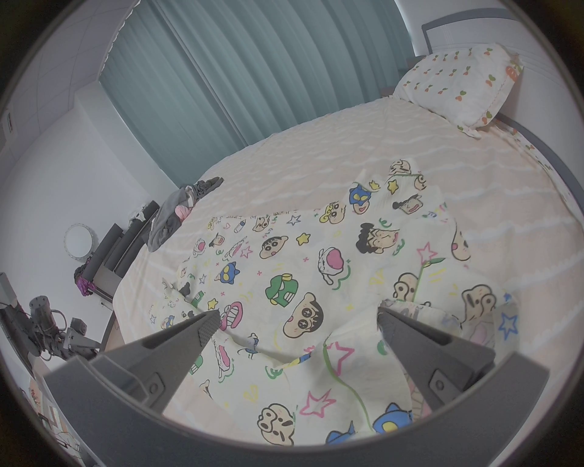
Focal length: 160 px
| the point at (x=318, y=163) distance from viewpoint (metres) | 0.41 |
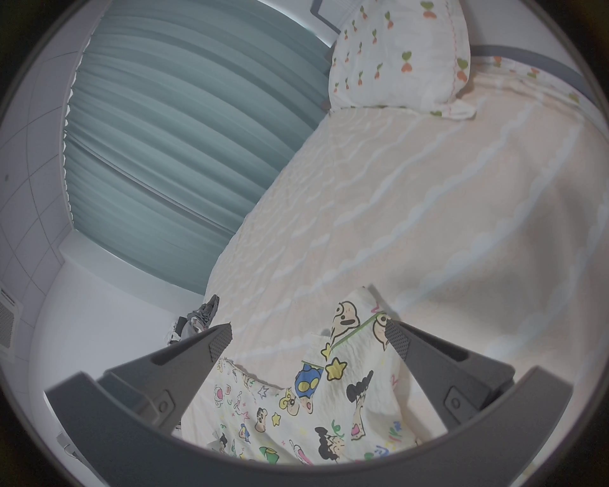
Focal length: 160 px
| the point at (x=321, y=158) distance from viewpoint (metres) | 0.47 |
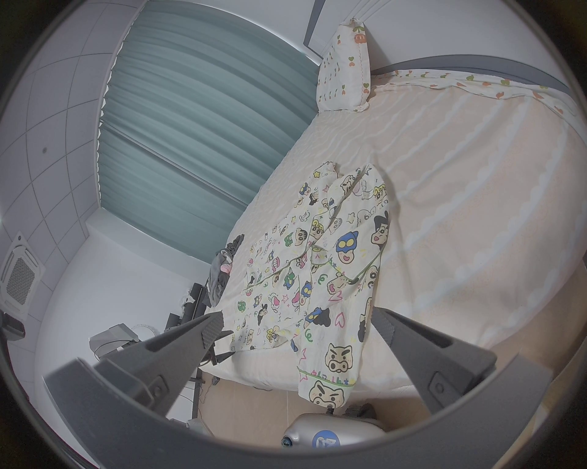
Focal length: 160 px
| the point at (x=321, y=345) distance from viewpoint (metres) | 0.23 |
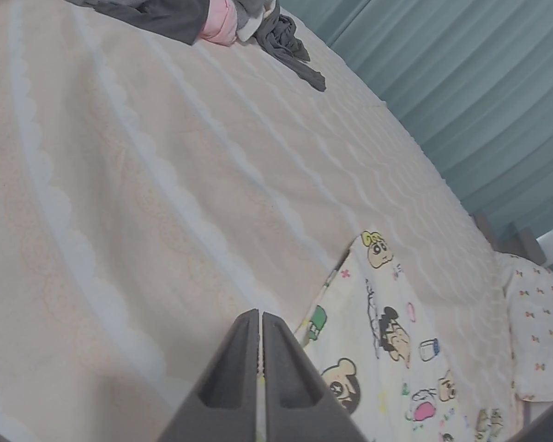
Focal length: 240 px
| the point at (x=324, y=117) distance from viewpoint (metres) | 0.38 |
